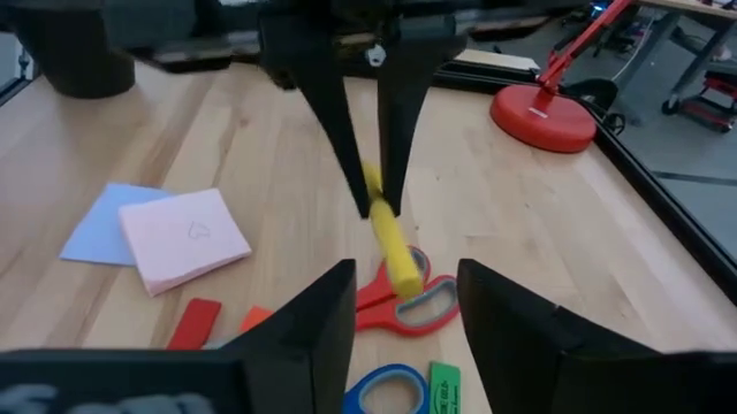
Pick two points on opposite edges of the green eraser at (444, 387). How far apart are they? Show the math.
Real size: about 2.0 cm
Edges: (430, 387), (460, 387)
Size in pixels = 460 - 430 = 30 px
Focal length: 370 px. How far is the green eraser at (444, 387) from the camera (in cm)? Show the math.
Distance = focal length * real size / size in pixels = 370 * 2.0 / 30 = 24.7 cm
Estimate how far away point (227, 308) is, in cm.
26.3
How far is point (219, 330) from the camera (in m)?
0.25
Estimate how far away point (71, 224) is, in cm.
29.1
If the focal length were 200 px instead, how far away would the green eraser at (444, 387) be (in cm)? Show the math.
Distance = focal length * real size / size in pixels = 200 * 2.0 / 30 = 13.3 cm
